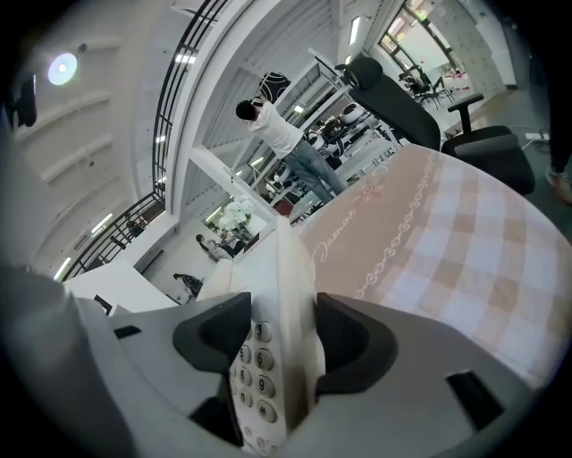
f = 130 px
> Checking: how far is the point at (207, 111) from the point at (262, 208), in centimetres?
168 centimetres.
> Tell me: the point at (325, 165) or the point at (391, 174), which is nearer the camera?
The point at (391, 174).
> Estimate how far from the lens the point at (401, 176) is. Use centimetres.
24 centimetres.
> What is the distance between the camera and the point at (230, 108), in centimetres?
199 centimetres.
